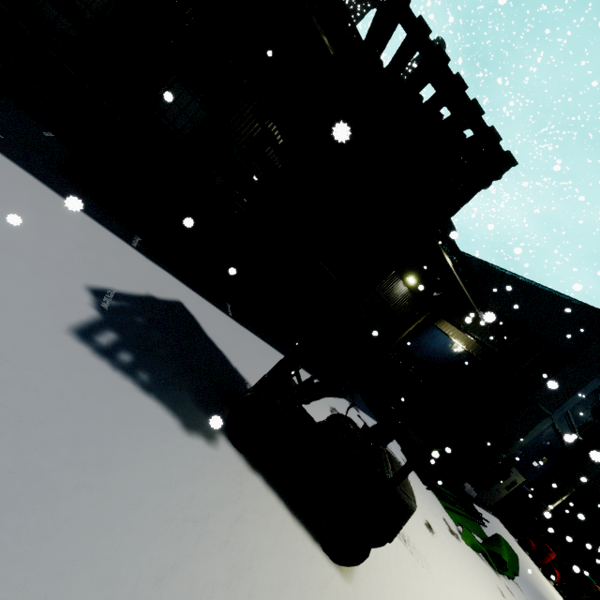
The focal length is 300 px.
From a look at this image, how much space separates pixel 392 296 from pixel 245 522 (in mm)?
15182

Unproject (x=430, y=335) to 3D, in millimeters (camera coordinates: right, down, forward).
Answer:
(7983, 2146, 18312)

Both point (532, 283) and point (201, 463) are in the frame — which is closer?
point (201, 463)

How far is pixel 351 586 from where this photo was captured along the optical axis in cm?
349

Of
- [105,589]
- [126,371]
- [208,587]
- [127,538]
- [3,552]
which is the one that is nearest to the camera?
[3,552]

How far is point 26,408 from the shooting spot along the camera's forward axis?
87.3 inches

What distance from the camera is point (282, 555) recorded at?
3.04 m

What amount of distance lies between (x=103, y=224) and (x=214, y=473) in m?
4.87

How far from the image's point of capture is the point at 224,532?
273cm

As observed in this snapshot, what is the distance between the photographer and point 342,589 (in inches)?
132

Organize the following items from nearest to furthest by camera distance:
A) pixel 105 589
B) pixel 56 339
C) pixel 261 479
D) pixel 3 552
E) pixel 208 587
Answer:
pixel 3 552 → pixel 105 589 → pixel 208 587 → pixel 56 339 → pixel 261 479

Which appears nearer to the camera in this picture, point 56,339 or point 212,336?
point 56,339

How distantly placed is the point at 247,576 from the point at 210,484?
0.81 metres

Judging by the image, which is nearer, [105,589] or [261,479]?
[105,589]

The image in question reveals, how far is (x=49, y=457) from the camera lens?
2.10 m

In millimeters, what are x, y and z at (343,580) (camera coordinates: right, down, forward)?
(504, 3245, 3467)

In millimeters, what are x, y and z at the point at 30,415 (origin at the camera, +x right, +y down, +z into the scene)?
(-1976, 849, 2199)

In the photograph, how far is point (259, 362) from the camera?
6.45 m

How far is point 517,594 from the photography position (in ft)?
28.0

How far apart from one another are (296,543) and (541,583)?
54.1 ft

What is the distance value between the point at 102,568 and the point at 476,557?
33.8 ft

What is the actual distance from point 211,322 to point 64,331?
3114 millimetres

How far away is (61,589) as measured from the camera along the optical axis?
1.67 meters
